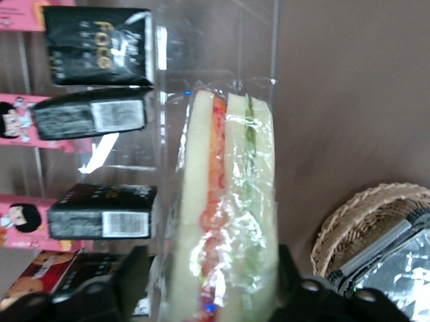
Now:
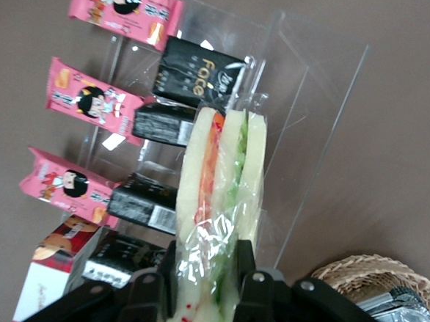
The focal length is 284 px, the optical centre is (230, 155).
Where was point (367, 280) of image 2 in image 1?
[381, 213]
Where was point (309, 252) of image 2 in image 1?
[311, 205]
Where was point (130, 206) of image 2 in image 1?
[74, 223]
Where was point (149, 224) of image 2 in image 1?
[104, 235]
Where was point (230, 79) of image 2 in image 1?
[137, 36]
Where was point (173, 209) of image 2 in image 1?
[125, 209]
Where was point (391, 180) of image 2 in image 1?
[374, 99]
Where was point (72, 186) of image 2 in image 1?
[23, 221]
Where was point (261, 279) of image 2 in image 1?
on the gripper
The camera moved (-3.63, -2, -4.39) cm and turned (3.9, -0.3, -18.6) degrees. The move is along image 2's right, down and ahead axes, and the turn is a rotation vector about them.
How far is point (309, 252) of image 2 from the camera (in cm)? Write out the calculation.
Match in image 1: (311, 205)
Lens distortion: small
Corrected for the turn = (311, 205) rotated by (-3.9, 0.3, 18.6) degrees = (290, 249)
Disparity in x = 290 − 309 = -19 px
Pixels from centre = 290 − 230 = 60 px
Depth = (focal length × move right − pixels from centre × move ahead) / disparity = (284 × (-3.63) − 60 × (-4.39)) / (-19) = (-1030.92 − (-263.4)) / (-19) = -767.52 / (-19) = 40.4 cm
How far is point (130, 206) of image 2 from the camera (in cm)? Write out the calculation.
Match in image 1: (74, 223)
Lens distortion: small
Corrected for the turn = (74, 223) rotated by (-3.9, 0.3, 18.6) degrees = (57, 189)
Disparity in x = 57 − 130 = -73 px
Pixels from centre = 57 − 230 = -173 px
Depth = (focal length × move right − pixels from centre × move ahead) / disparity = (284 × (-3.63) − (-173) × (-4.39)) / (-73) = (-1030.92 − 759.47) / (-73) = -1790.39 / (-73) = 24.5 cm
